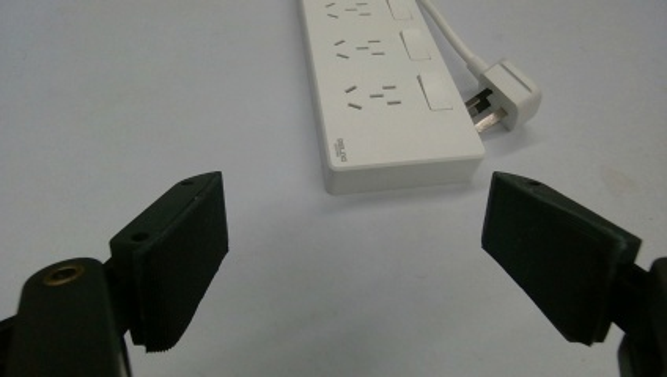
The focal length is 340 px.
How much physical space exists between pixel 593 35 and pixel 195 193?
0.342 metres

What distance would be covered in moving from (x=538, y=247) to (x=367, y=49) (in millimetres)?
178

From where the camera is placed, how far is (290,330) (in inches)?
6.17

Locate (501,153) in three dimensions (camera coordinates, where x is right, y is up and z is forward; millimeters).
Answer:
(105, 22, 213)

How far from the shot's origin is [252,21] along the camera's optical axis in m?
0.274

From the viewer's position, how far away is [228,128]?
216 millimetres

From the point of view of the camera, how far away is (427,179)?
0.634 feet

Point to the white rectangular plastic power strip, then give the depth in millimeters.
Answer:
[384, 95], 203 millimeters

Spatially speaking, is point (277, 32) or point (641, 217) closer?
point (641, 217)

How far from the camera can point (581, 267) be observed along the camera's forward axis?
2.85 inches

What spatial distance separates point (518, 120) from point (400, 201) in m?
0.090

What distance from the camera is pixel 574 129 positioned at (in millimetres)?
226

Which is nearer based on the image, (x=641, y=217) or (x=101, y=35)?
(x=641, y=217)

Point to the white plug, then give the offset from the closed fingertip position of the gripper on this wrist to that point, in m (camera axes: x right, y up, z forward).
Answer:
(510, 96), offset (0.093, 0.056, 0.086)

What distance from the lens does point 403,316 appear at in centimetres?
16.2

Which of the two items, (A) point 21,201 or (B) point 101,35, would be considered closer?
(A) point 21,201

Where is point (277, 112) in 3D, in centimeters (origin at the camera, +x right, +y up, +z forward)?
(-3.7, 5.0, 22.5)

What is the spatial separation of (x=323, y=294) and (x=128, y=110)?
174 mm

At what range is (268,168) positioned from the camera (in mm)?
202
